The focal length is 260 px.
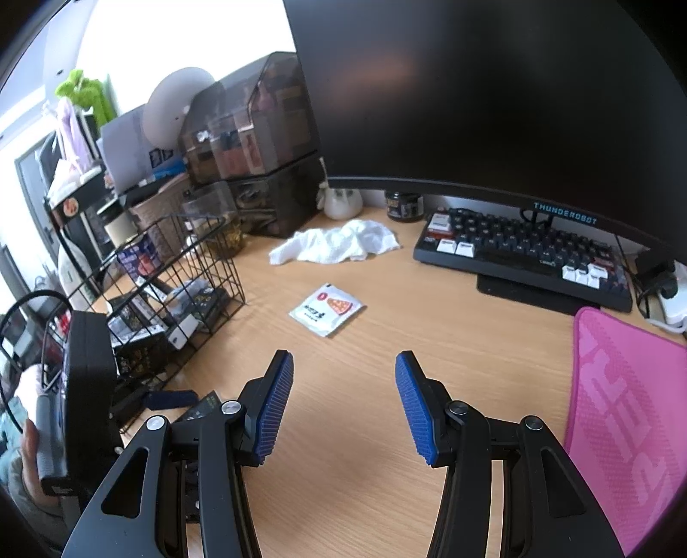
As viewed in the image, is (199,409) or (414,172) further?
(414,172)

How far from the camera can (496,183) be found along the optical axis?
0.20 metres

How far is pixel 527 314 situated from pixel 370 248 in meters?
0.22

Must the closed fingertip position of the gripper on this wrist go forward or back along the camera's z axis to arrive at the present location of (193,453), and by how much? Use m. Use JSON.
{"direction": "back", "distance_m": 0.068}

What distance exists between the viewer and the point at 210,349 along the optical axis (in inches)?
10.71

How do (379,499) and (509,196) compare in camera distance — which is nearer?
(379,499)

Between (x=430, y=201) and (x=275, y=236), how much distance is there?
0.27 meters

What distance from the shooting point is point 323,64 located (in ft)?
0.66

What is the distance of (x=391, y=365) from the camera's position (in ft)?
0.73

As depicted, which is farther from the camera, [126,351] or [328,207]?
[328,207]

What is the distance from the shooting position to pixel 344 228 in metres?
0.36

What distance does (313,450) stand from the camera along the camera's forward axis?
0.17 meters

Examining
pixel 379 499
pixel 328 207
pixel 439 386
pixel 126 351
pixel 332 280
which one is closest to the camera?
pixel 439 386

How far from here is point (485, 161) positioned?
0.651 feet

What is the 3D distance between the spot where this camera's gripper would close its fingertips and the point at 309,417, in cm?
10.0

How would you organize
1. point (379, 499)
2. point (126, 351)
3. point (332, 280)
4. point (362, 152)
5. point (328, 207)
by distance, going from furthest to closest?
point (328, 207)
point (332, 280)
point (362, 152)
point (126, 351)
point (379, 499)

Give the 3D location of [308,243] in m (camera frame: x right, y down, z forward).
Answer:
(-0.047, -0.064, 0.366)

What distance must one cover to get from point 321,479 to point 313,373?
0.320 feet

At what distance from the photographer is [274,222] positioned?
42.5 centimetres

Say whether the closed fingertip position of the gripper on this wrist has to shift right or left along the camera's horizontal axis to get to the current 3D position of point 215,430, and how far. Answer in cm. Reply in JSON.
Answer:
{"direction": "left", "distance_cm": 3.8}

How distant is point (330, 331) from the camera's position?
0.26 meters

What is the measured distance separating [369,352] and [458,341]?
0.08m

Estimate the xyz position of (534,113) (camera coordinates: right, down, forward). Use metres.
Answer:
(0.163, -0.148, 0.141)

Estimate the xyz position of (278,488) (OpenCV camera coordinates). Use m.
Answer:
(-0.048, 0.148, 0.152)

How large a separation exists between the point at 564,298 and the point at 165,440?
350 mm

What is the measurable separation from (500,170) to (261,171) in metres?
0.33

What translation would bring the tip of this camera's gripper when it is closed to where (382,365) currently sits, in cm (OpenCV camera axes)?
(3.4, 3.1, 9.4)
